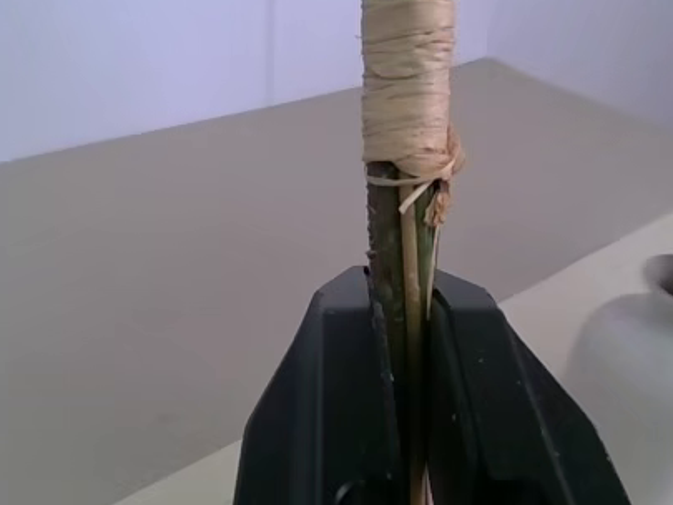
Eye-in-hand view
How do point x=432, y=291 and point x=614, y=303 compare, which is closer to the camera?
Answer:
point x=432, y=291
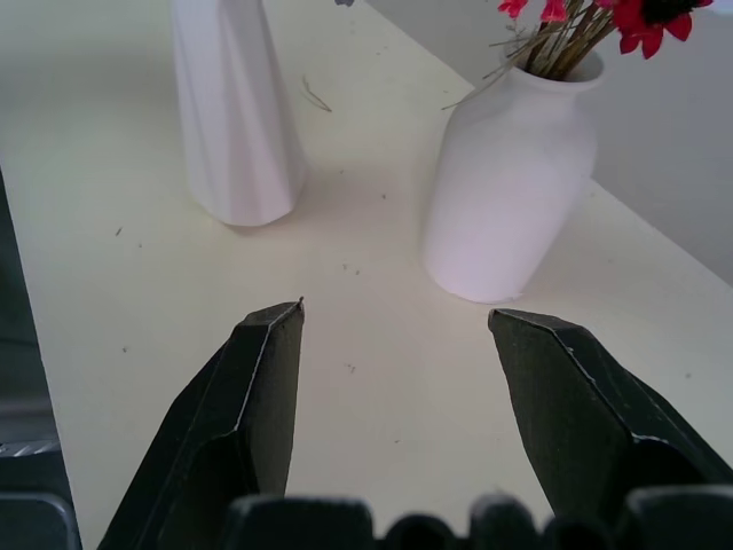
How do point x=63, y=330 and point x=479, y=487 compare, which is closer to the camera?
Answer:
point x=479, y=487
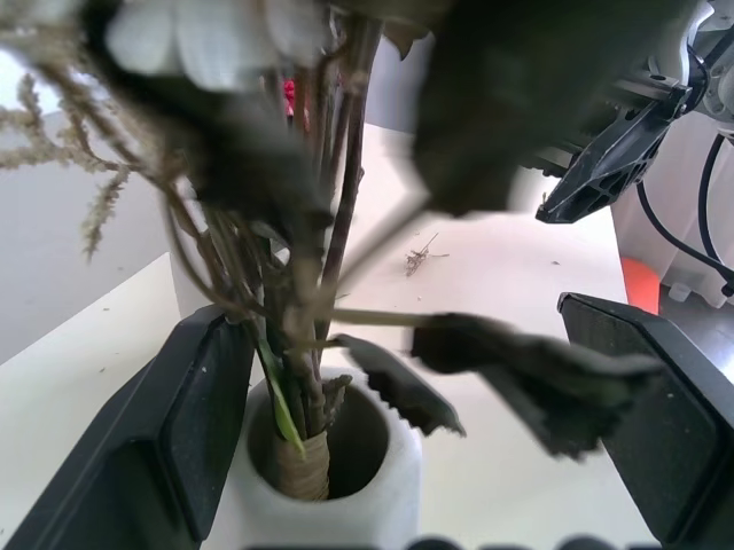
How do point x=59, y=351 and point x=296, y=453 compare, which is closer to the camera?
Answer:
point x=296, y=453
